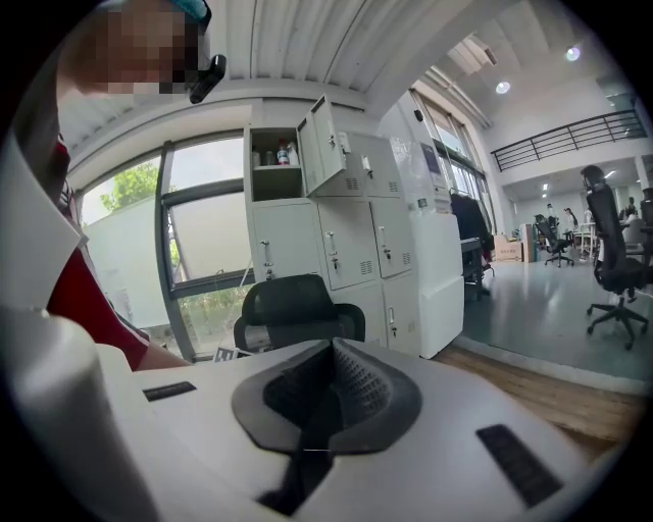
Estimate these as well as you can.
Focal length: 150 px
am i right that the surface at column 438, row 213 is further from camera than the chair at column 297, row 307 yes
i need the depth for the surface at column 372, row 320 80.7 cm
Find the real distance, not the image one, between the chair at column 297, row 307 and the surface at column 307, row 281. 9.9 cm
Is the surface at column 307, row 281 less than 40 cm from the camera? no
